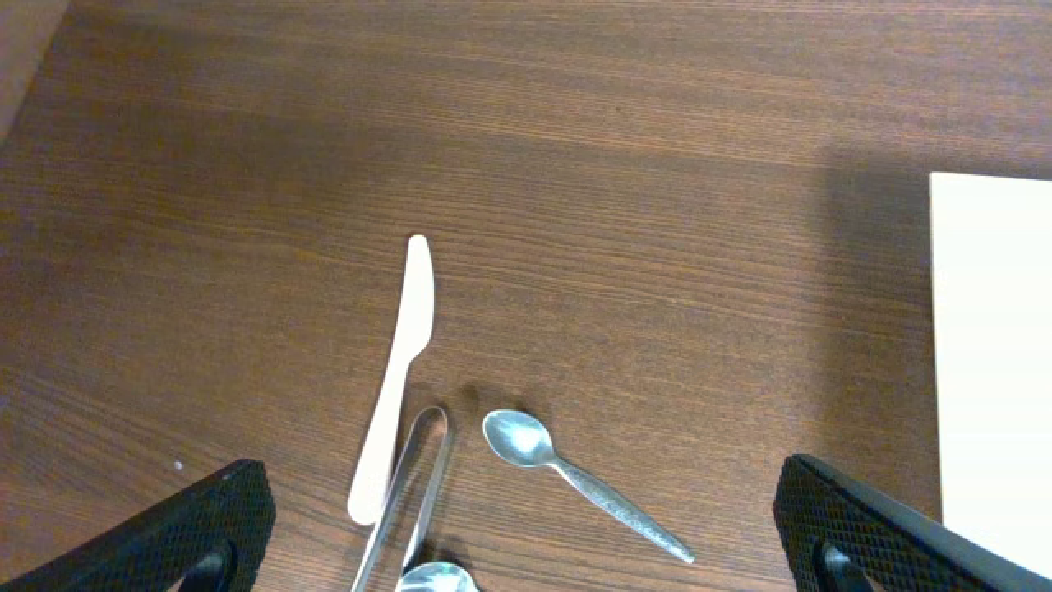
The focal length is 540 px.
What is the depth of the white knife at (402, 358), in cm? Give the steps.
True size ≈ 17.0 cm
Edges: (364, 523), (428, 249)
Size in the image = √((428 − 364)² + (523 − 249)²) = 281 px
Depth = focal length × true size ÷ size in the image = 540 × 17.0 ÷ 281 = 32.7 cm
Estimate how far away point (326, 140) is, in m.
0.390
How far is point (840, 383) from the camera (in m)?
0.299
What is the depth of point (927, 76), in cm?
34.5
